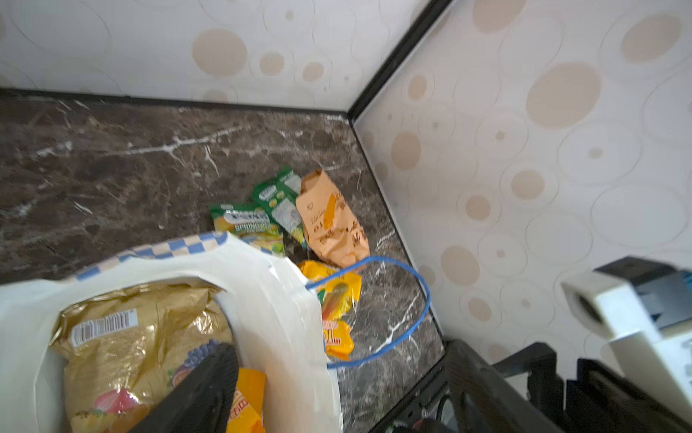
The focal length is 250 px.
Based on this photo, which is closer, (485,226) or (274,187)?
(274,187)

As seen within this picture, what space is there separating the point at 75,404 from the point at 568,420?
48.2cm

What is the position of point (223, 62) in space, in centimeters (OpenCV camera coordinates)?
(-25.9, -30.5, 52.4)

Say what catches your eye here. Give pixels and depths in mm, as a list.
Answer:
- orange-tan chips bag [331,219]: 556 mm
- golden bag [140,340]: 303 mm

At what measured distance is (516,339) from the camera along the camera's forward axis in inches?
23.97

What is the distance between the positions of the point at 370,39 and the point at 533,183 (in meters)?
0.488

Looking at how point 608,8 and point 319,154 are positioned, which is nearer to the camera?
point 608,8

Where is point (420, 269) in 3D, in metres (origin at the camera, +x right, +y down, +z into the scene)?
(0.227, 0.150, 0.776)

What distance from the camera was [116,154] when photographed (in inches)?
16.87

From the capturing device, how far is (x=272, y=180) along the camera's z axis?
21.51 inches

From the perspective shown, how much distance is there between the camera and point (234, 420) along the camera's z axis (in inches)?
10.96

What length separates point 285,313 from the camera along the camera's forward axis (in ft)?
1.056

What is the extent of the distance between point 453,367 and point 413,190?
689 millimetres

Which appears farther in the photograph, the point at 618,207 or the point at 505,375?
the point at 618,207

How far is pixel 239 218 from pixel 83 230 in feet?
0.716

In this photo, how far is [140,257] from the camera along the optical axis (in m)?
0.193

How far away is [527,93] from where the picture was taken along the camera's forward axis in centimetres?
50.9

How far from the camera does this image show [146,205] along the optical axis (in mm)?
425
